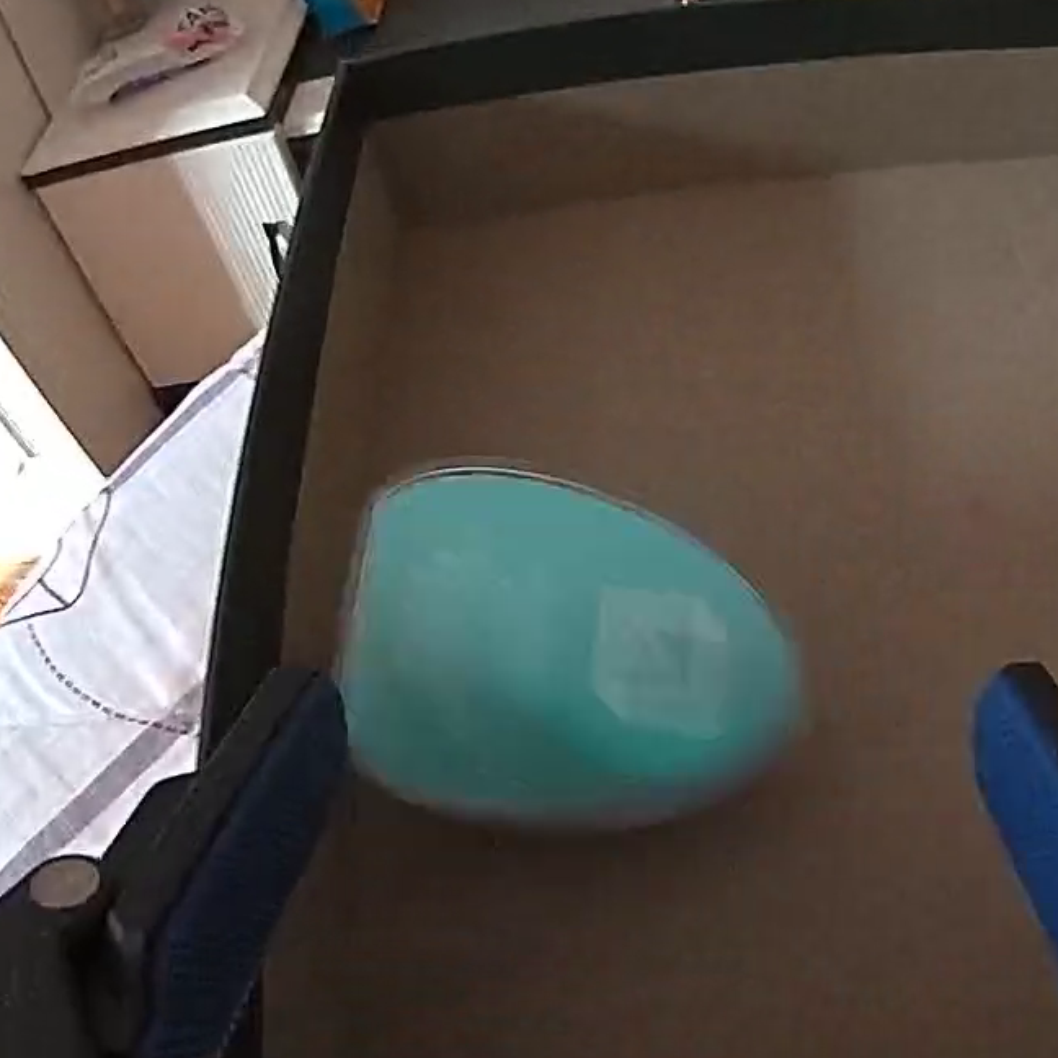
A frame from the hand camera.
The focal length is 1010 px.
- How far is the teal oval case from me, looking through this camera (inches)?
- Approx. 4.8in
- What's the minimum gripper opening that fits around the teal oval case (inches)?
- Approx. 2.4in
